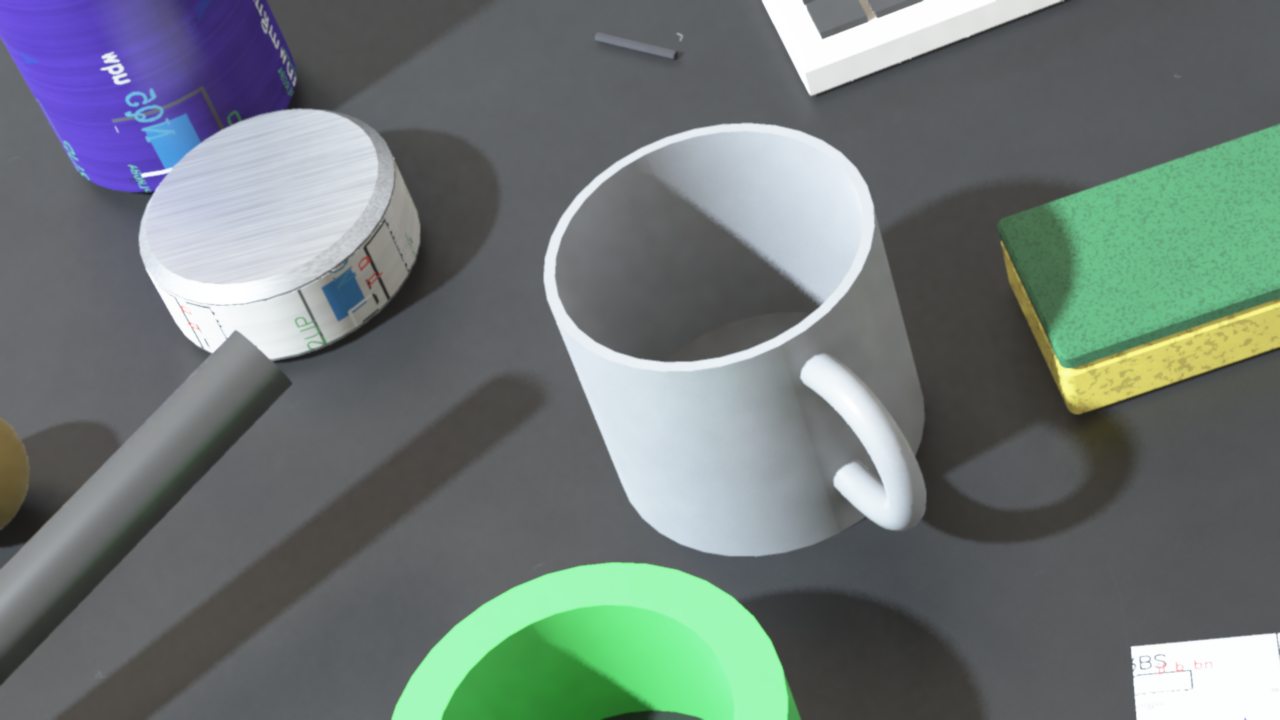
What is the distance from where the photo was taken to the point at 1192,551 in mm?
681

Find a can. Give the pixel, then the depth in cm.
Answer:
(281, 232), 80.1 cm

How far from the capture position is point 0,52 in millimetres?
961

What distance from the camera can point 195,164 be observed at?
834mm

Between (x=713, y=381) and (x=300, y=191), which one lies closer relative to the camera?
(x=713, y=381)

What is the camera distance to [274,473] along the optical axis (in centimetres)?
78.3

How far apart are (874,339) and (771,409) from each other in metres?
0.035

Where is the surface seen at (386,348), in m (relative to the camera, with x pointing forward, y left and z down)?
(0.807, 0.079, -0.004)

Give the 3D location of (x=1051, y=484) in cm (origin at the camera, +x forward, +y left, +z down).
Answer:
(70.7, -11.2, 3.4)

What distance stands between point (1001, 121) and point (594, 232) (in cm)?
15.6

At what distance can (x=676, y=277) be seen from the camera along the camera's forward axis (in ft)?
2.466

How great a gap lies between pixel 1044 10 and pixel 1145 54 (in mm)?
41

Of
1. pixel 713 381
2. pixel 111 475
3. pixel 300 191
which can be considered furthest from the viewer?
pixel 300 191

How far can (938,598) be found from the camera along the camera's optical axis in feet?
2.269

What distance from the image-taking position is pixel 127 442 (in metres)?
0.712

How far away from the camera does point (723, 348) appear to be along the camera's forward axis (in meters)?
0.765

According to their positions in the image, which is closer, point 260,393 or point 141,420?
point 260,393

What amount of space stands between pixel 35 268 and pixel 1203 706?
44.3 centimetres
